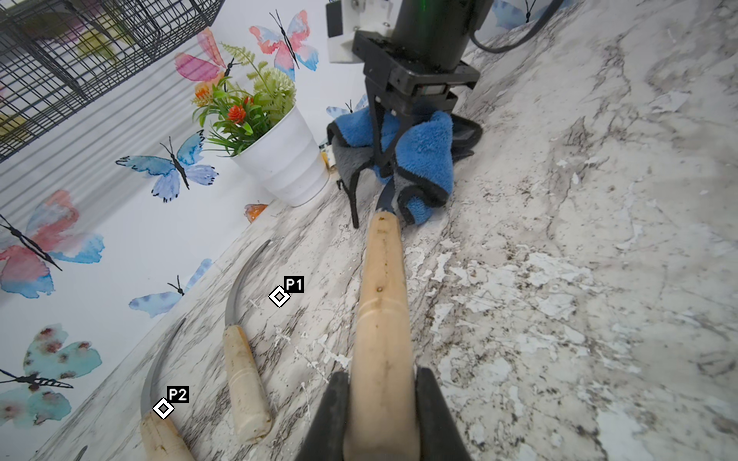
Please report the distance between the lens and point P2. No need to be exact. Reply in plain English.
Approximately 28 cm.
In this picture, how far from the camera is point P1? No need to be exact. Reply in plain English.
Point P1 sits about 30 cm away.
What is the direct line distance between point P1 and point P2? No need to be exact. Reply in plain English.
About 16 cm, straight-line.
